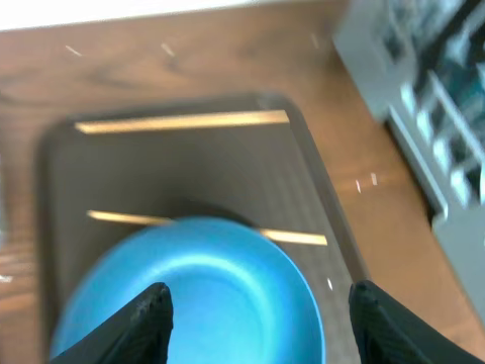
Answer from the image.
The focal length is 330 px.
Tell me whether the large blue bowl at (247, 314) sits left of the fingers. Yes
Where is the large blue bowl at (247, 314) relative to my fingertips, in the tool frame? Left: 0.014 m; down: 0.178 m; forward: 0.154 m
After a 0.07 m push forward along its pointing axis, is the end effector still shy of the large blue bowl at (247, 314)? Yes
